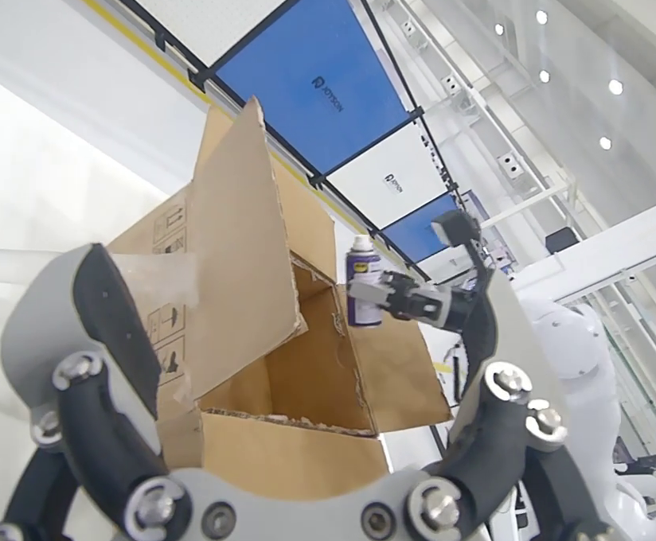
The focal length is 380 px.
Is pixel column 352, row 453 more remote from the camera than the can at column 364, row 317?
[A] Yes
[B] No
[B] No

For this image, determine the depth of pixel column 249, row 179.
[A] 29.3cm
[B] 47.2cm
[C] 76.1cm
[A] 29.3cm

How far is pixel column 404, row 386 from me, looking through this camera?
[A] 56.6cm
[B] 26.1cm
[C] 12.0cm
[A] 56.6cm

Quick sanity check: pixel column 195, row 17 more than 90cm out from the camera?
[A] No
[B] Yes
[B] Yes

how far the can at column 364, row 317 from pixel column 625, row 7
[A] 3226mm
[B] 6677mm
[B] 6677mm

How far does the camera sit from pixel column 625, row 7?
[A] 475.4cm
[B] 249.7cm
[A] 475.4cm

